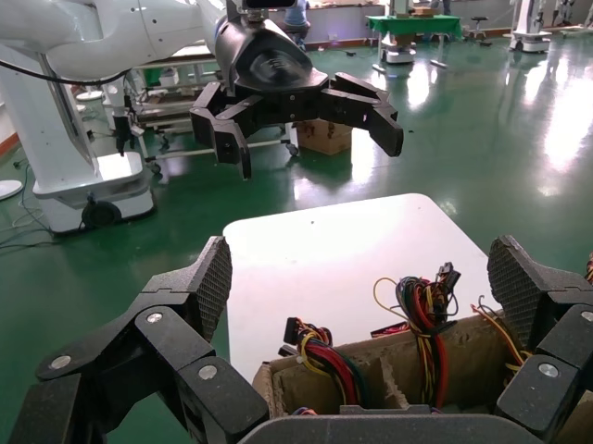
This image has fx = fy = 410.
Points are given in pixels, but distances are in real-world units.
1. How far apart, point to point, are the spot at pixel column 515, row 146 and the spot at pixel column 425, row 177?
2.7 feet.
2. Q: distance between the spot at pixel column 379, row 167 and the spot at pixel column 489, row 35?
14.5 feet.
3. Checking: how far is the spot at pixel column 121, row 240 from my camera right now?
6.5 feet.
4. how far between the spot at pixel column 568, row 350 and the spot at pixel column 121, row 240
6.9 feet.
